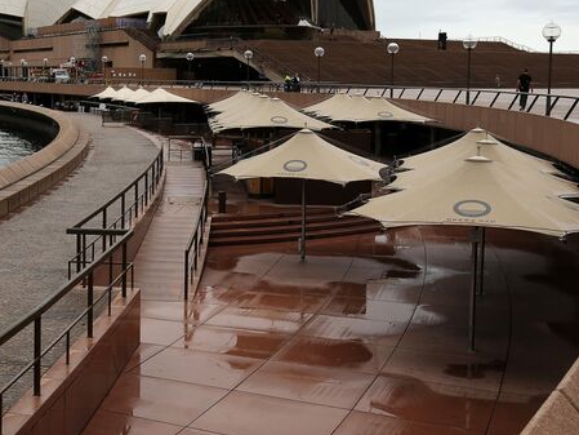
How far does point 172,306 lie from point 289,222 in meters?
5.63

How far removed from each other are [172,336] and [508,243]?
9.62 metres

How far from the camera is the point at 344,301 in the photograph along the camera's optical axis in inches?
442

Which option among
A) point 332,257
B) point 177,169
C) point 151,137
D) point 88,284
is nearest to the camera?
point 88,284

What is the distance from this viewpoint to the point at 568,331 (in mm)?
10868

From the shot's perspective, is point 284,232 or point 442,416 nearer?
point 442,416

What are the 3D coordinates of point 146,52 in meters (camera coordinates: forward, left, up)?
(58.57, 10.22, 11.83)

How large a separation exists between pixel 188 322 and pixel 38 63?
71536mm

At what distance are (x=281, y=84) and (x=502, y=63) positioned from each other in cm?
2314

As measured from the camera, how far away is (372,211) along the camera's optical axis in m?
9.70

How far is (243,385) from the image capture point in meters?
7.86

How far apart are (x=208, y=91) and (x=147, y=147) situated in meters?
11.5

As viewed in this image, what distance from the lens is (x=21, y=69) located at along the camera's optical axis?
75.9m

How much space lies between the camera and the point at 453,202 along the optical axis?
9300 mm

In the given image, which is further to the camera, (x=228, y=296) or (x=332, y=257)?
(x=332, y=257)

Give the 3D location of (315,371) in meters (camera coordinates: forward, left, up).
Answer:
(8.42, -0.23, -1.49)

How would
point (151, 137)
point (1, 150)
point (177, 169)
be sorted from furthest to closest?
point (1, 150) > point (151, 137) > point (177, 169)

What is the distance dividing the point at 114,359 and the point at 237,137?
19235mm

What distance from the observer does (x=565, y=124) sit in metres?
15.0

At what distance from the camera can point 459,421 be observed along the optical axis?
24.8 feet

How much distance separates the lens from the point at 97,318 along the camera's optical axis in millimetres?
7725

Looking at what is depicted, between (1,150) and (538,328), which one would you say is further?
(1,150)

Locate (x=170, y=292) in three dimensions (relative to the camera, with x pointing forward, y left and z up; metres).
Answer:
(10.90, 1.55, -0.98)
